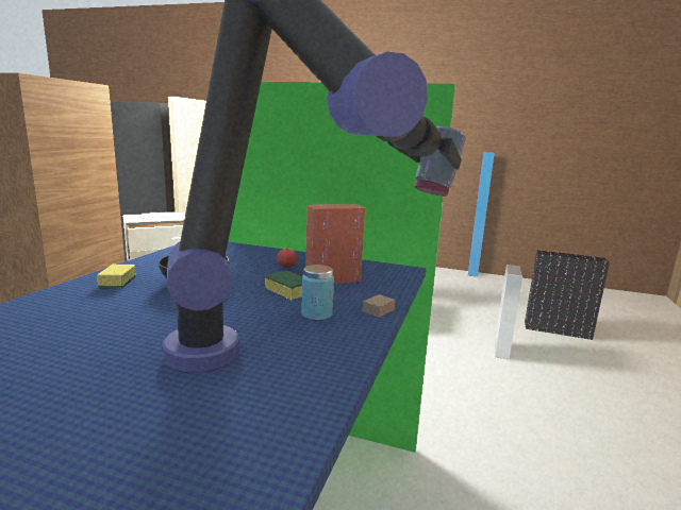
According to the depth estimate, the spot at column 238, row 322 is thirty-eight inches from the camera.
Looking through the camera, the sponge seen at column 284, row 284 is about forty-four inches away.
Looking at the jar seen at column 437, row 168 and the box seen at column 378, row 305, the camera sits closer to the jar.
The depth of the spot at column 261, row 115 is sixty-seven inches.
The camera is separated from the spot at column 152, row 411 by twenty-six inches.
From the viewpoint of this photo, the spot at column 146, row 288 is forty-five inches away.
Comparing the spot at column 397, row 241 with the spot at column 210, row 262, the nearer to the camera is the spot at column 210, row 262.
